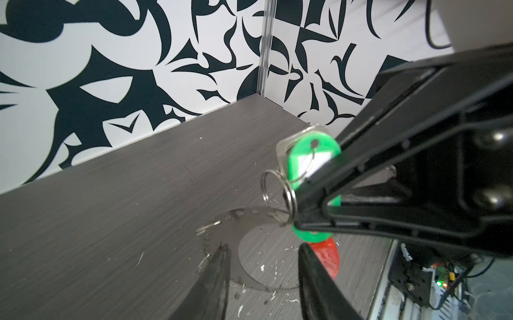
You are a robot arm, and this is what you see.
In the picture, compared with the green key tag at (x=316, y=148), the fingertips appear lower.
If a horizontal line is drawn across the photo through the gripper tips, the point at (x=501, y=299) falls below it.
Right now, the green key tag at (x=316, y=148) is 6.1 centimeters from the gripper tips.
